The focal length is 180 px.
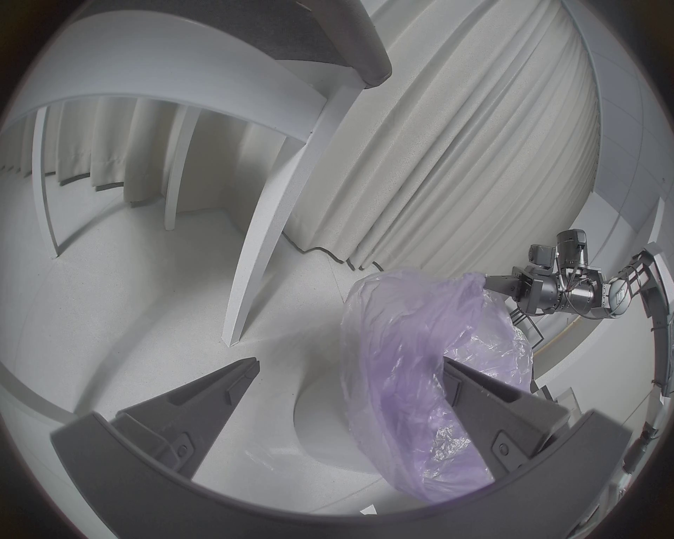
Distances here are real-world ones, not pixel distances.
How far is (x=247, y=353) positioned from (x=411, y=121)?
0.782 meters

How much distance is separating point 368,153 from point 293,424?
0.685m

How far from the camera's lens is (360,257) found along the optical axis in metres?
0.730

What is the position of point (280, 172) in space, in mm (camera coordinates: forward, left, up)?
(142, 48, 84)

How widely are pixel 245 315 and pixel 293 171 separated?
22.6 cm

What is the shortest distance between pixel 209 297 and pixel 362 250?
546 mm

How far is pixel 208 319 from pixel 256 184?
37.2 centimetres

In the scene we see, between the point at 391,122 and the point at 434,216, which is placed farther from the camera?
the point at 434,216

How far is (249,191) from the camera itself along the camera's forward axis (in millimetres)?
477

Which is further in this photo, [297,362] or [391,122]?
[391,122]

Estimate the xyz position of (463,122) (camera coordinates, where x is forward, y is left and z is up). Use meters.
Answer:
(0.407, -0.413, 0.478)

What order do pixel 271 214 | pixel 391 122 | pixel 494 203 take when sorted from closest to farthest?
pixel 271 214
pixel 391 122
pixel 494 203

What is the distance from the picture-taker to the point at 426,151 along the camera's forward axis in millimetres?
490

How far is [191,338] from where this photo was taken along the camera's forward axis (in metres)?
0.269

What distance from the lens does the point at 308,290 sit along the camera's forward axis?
546 mm

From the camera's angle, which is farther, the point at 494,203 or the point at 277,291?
the point at 494,203

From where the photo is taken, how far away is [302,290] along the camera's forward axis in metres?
0.530

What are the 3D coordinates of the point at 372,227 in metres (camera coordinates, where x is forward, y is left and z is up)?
(0.667, -0.136, 0.158)

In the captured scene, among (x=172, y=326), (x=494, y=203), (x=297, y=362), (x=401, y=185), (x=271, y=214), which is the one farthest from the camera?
(x=494, y=203)

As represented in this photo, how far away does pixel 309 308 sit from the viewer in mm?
494

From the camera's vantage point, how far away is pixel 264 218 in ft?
0.544

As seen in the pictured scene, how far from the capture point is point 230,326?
0.265 metres

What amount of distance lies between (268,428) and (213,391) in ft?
0.956
